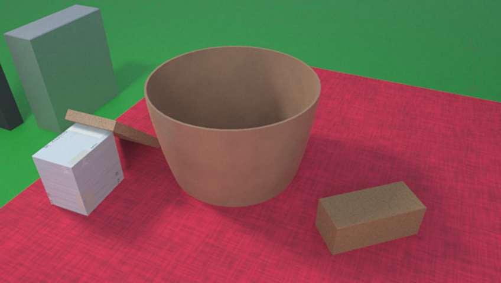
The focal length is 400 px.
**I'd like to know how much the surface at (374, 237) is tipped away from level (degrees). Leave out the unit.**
90

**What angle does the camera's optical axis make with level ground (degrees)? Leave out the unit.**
36

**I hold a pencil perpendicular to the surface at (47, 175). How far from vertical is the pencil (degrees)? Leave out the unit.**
90

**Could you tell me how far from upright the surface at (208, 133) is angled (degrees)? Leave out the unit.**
3

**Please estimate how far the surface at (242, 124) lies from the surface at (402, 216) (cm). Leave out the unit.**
34.3

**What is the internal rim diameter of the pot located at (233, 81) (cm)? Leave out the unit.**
25.0

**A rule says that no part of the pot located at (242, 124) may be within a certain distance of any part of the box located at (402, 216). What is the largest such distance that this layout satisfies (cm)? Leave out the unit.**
6.6

